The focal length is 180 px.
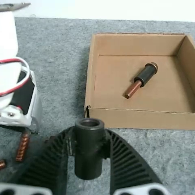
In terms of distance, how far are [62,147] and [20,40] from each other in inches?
13.01

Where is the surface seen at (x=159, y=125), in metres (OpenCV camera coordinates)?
(0.072, 0.032, 0.213)

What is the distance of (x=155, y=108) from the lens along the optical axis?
0.241 meters

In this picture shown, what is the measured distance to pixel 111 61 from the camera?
0.311 m

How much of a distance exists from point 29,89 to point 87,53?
19.2cm

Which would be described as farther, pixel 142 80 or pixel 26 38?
pixel 26 38

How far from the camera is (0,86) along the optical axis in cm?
13.8

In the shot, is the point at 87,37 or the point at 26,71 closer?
the point at 26,71

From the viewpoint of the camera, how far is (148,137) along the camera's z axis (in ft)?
0.704

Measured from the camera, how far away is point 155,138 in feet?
0.701

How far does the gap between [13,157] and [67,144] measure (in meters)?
0.125

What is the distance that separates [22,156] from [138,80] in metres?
0.177

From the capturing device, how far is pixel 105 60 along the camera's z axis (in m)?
0.314

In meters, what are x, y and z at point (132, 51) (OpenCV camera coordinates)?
(0.060, -0.079, 0.315)

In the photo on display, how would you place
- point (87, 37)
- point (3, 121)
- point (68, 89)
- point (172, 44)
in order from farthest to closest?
point (87, 37), point (172, 44), point (68, 89), point (3, 121)

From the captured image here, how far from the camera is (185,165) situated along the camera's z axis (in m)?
0.191

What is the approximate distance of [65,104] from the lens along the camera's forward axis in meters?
0.252
